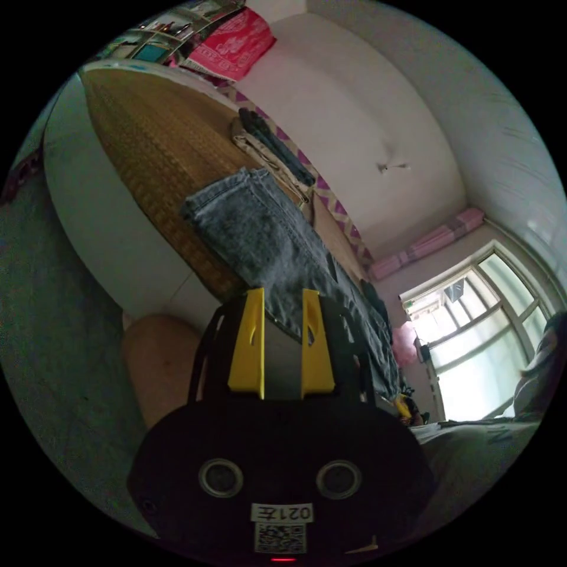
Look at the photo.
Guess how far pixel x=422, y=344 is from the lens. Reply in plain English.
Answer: It's roughly 6.4 ft from the lens.
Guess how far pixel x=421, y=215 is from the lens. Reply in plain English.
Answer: It's roughly 8.0 ft from the lens.
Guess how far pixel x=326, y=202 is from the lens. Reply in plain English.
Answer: It's roughly 8.8 ft from the lens.
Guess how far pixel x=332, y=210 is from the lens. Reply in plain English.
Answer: It's roughly 9.0 ft from the lens.
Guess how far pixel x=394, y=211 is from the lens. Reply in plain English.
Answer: It's roughly 8.4 ft from the lens.
